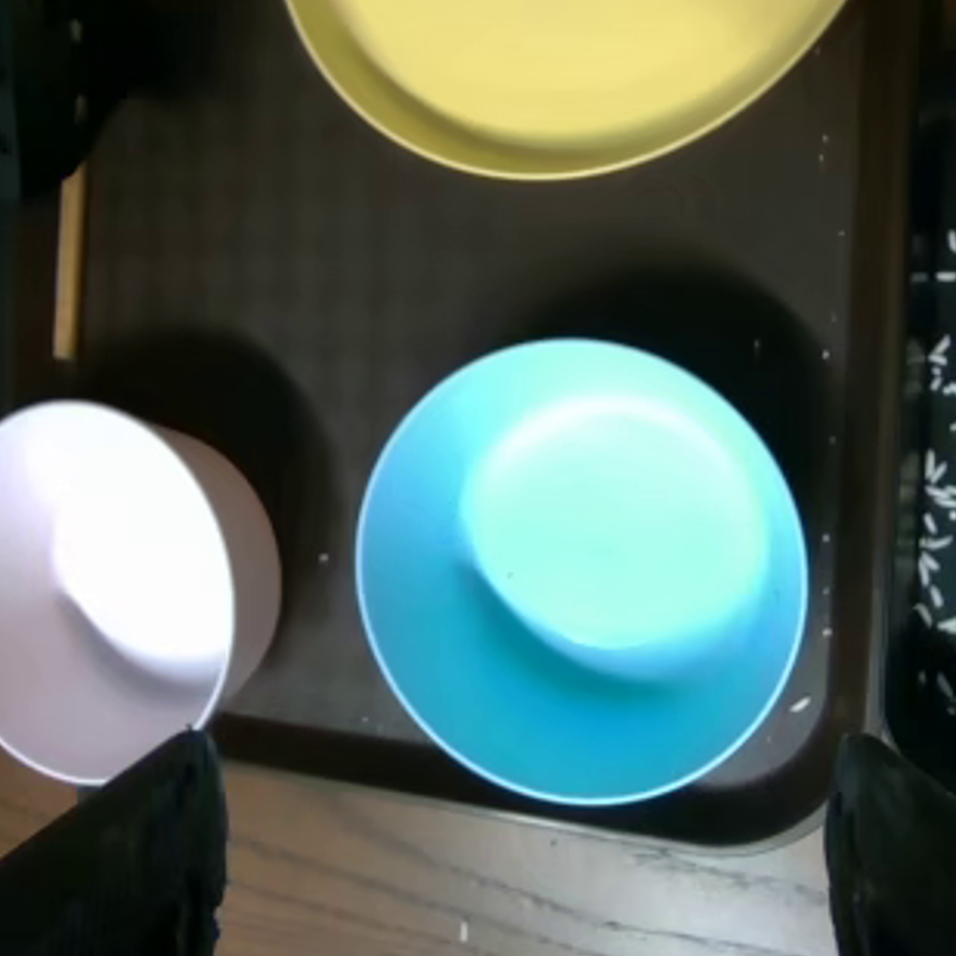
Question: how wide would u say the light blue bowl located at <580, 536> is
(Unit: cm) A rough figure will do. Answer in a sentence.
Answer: The light blue bowl located at <580, 536> is approximately 12 cm in width.

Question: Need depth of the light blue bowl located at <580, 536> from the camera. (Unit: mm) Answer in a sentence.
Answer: The range from the camera to the light blue bowl located at <580, 536> is 299 mm.

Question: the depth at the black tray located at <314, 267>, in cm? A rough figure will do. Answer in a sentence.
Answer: From where the picture was taken, the black tray located at <314, 267> is about 33 cm away.

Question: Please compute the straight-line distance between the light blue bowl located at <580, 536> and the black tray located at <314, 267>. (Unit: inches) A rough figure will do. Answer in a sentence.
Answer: The straight-line distance between the light blue bowl located at <580, 536> and the black tray located at <314, 267> is 5 in.

